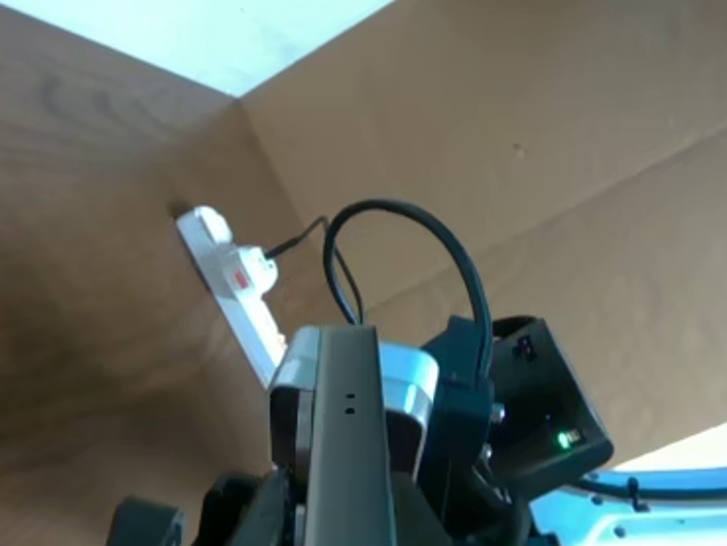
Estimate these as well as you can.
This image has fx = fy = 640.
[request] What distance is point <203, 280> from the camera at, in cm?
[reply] Roughly 64 cm
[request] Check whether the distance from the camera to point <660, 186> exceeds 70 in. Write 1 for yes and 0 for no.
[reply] 0
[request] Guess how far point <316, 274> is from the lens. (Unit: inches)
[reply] Roughly 40 in
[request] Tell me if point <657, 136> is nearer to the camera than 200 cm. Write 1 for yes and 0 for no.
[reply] 1
